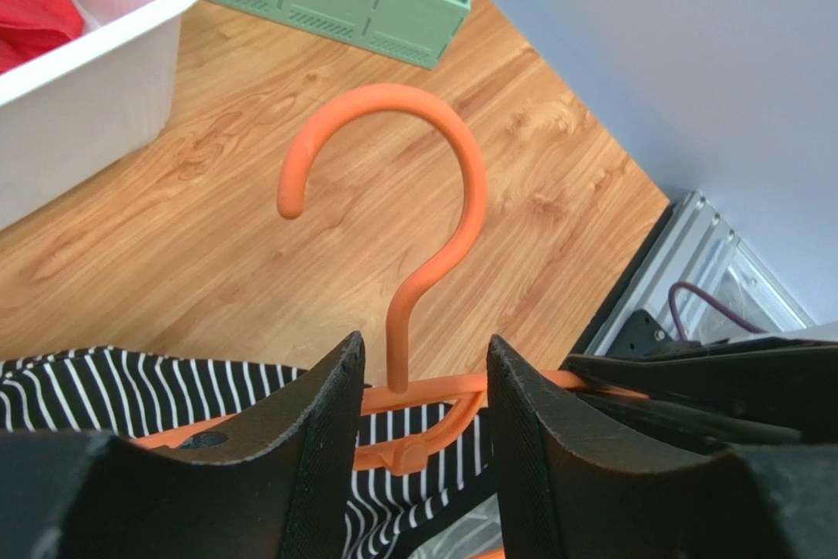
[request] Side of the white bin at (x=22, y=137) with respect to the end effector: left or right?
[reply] left
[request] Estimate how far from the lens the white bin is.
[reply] ~259 millimetres
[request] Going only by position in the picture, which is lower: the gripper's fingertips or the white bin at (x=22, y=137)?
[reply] the gripper's fingertips
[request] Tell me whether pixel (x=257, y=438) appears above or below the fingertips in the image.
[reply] below
